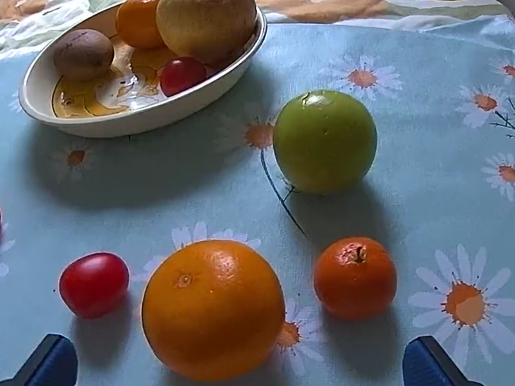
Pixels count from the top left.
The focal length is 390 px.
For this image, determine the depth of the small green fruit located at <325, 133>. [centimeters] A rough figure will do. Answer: 17 cm
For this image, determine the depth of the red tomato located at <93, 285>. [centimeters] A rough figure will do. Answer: 17 cm
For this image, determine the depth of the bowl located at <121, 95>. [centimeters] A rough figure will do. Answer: 27 cm
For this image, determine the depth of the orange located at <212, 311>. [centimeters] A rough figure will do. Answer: 13 cm
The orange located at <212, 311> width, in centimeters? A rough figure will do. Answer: 5 cm
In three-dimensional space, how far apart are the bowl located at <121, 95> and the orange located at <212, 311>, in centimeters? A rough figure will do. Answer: 21 cm
